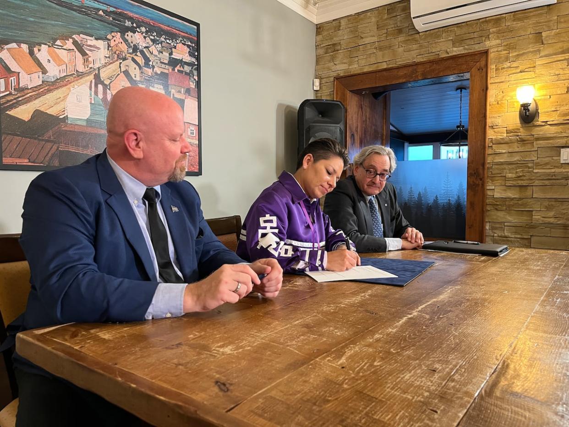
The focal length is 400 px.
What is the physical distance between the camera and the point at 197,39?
2.99 metres

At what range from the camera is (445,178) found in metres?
3.86

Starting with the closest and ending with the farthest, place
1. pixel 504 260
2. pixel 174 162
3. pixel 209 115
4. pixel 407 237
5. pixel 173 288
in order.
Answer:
pixel 173 288 < pixel 174 162 < pixel 504 260 < pixel 407 237 < pixel 209 115

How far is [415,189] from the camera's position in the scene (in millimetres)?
4105

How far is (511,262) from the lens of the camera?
1721mm

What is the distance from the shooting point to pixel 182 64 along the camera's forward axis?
9.51ft

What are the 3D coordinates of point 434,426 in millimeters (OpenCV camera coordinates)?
(180, 257, 488)

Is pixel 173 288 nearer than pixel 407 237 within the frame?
Yes

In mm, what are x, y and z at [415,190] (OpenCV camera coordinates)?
(1333, -235, 4105)

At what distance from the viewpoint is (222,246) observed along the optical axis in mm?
1437

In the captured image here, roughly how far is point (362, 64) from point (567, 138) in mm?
1850

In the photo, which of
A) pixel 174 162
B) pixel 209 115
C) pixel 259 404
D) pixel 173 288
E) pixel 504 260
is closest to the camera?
pixel 259 404

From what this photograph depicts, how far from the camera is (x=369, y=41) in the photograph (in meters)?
3.84

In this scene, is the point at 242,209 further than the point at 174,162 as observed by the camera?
Yes

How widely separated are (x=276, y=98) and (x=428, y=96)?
9.60ft

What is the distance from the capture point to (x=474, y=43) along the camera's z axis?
3316 millimetres

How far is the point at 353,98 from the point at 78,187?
11.6 feet

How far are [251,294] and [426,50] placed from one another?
3.23 metres

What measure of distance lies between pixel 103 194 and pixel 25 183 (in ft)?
4.71

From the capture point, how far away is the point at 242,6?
335 centimetres

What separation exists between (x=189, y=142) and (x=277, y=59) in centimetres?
136

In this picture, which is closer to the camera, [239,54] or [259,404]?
[259,404]

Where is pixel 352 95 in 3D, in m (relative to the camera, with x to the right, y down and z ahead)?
(0.68, -1.19, 4.07)
